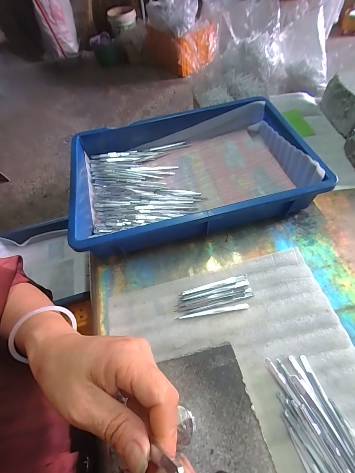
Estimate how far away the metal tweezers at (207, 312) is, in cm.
34.1
